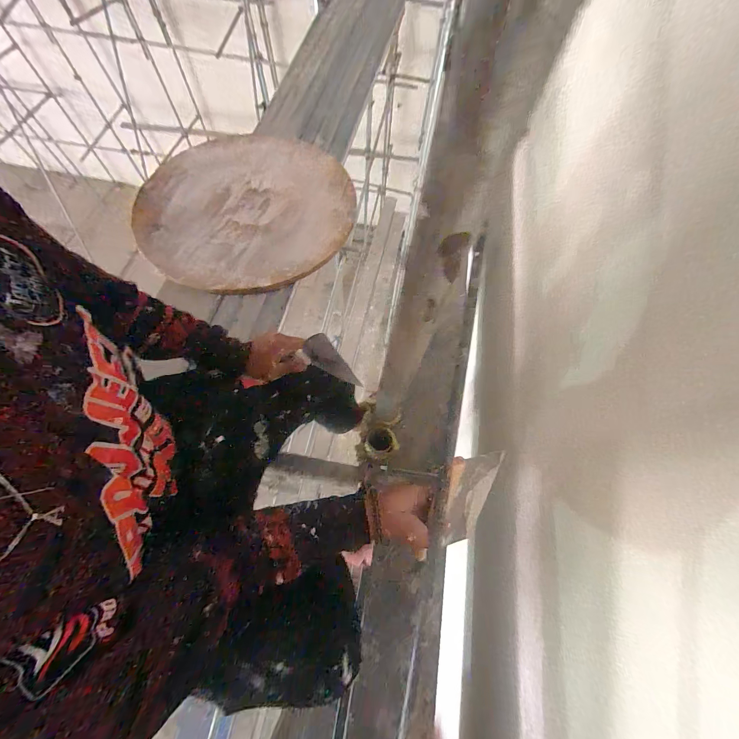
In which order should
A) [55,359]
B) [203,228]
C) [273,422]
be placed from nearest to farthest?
[55,359] → [273,422] → [203,228]

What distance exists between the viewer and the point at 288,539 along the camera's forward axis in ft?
1.369

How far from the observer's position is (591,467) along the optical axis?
2.677 feet

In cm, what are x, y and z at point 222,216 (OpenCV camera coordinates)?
(-39.7, -41.4, 84.7)

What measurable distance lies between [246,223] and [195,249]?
14.9 centimetres

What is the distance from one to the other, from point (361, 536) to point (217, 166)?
3.506 feet

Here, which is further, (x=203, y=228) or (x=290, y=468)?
(x=203, y=228)

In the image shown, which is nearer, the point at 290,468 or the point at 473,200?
the point at 473,200

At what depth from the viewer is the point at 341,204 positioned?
891 millimetres

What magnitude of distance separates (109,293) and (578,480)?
42.00 inches

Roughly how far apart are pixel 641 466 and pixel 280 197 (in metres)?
1.182

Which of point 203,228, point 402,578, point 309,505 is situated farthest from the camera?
point 203,228

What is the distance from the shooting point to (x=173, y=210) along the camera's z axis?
0.866m

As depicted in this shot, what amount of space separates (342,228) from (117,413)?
2.369ft

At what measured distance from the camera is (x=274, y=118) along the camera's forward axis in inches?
51.39

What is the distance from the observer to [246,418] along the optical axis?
53.4 cm

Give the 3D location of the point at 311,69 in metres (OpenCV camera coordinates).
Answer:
(-0.238, -1.226, 1.279)

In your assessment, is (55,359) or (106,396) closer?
(55,359)

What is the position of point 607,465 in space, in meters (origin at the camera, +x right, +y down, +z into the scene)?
(0.608, 0.244, 0.798)

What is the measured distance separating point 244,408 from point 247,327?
29.7 centimetres

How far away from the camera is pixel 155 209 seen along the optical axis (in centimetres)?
86.4

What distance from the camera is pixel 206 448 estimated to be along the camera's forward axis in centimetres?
49.0

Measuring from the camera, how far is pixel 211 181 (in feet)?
2.975
